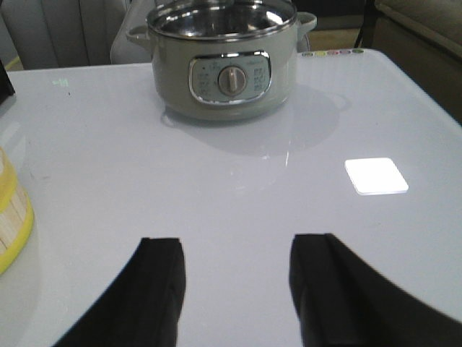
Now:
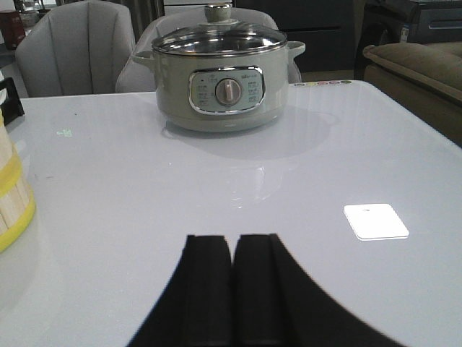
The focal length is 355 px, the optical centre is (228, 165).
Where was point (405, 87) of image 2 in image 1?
[418, 45]
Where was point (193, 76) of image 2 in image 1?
[193, 63]
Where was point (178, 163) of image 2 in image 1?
[180, 158]
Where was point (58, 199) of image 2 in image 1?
[56, 205]
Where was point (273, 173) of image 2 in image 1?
[280, 172]
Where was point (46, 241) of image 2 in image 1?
[47, 258]
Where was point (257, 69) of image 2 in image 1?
[263, 53]
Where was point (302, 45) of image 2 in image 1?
[314, 19]
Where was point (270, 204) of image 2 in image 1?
[277, 213]
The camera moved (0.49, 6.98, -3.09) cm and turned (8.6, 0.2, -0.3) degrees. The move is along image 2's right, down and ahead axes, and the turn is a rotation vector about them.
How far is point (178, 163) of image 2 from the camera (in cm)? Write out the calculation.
Match in image 1: (180, 158)
Lens distortion: small
Corrected for the turn = (180, 158) rotated by (-8.6, -0.2, 0.3) degrees = (178, 211)
Disparity in y = 211 − 163 = 48 px
Pixels from centre = 211 − 165 = 46 px
Depth = (focal length × move down − pixels from centre × move ahead) / disparity = (355 × 6.98 − 46 × (-3.09)) / 48 = (2477.9 − (-142.14)) / 48 = 2620.04 / 48 = 54.6 cm
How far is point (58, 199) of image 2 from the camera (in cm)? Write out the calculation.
Match in image 1: (56, 205)
Lens distortion: small
Corrected for the turn = (56, 205) rotated by (-8.6, -0.2, 0.3) degrees = (49, 259)
Disparity in y = 259 − 199 = 60 px
Pixels from centre = 259 − 165 = 94 px
Depth = (focal length × move down − pixels from centre × move ahead) / disparity = (355 × 6.98 − 94 × (-3.09)) / 60 = (2477.9 − (-290.46)) / 60 = 2768.36 / 60 = 46.1 cm
